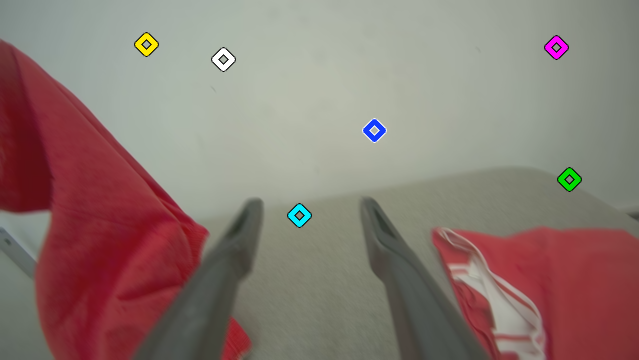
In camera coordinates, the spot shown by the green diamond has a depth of 57.4 cm.
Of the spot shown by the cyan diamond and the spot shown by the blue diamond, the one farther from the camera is the spot shown by the blue diamond.
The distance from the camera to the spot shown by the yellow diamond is 50.0 cm.
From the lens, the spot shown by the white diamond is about 50.5 cm away.
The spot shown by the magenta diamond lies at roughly 45.7 cm from the camera.
